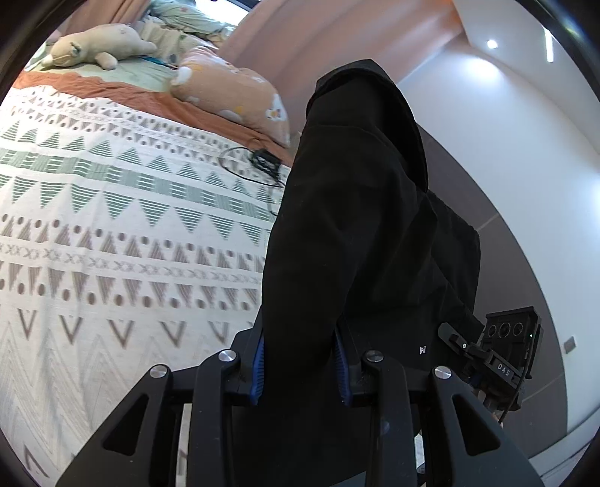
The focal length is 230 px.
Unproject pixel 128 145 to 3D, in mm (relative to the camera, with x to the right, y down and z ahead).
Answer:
(-412, -264, 402)

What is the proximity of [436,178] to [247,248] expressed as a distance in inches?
55.26

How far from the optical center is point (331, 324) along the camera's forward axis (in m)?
0.101

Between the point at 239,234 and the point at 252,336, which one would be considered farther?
the point at 239,234

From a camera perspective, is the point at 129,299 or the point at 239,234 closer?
the point at 129,299

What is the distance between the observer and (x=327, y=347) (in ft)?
0.333

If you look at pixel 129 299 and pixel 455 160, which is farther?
pixel 455 160

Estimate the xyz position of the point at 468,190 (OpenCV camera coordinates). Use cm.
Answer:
(109.1, -40.8, 114.0)

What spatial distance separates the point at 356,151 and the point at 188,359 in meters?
0.313

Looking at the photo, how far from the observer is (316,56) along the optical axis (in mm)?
1110

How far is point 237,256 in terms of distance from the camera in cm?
46.0

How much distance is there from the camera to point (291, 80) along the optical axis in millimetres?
1236

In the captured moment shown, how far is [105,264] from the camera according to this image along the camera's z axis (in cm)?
25.7

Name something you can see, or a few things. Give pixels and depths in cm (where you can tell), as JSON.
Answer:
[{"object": "large black garment", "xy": [356, 232]}, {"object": "patterned bedspread", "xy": [113, 232], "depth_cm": 29.4}, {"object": "plush animal", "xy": [98, 43]}]

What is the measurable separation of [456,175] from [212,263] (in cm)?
153.8

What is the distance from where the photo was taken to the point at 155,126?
496 mm

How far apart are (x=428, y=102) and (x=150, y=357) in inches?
83.50

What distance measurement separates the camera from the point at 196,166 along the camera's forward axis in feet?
1.776
